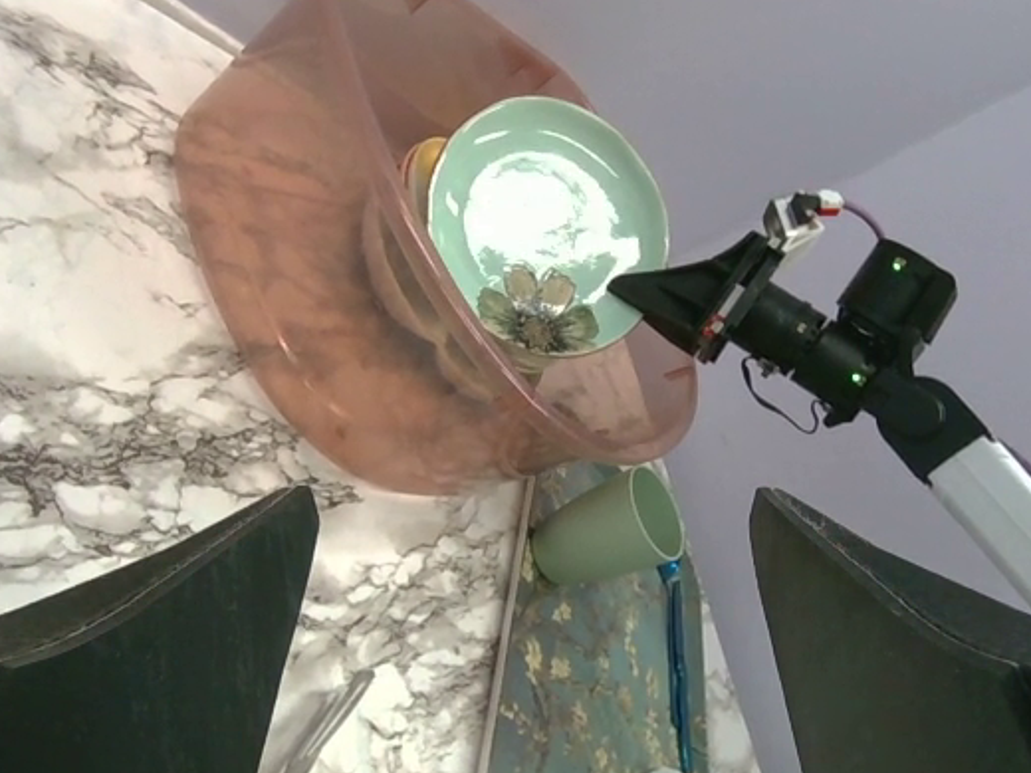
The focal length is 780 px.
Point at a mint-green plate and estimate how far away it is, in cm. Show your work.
Pixel: (544, 201)
Edge pixels: (477, 115), (623, 334)
Size in pixels = √((623 - 477)² + (334 - 115)²) = 263 px
Physical size ≈ 19.6 cm
Distance from the camera = focal length × physical size / size in pixels = 780 × 19.6 / 263 = 58.1 cm
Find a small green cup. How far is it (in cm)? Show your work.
Pixel: (623, 528)
Edge pixels: (536, 558), (675, 505)
Size in pixels = √((675 - 536)² + (558 - 505)²) = 149 px
Physical size ≈ 12.0 cm
Distance from the camera = focal length × physical size / size in pixels = 780 × 12.0 / 149 = 62.8 cm
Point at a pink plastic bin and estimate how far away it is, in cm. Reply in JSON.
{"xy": [375, 60], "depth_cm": 53.3}
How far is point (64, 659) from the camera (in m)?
0.075
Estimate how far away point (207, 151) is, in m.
0.433
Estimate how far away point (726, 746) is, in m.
0.825
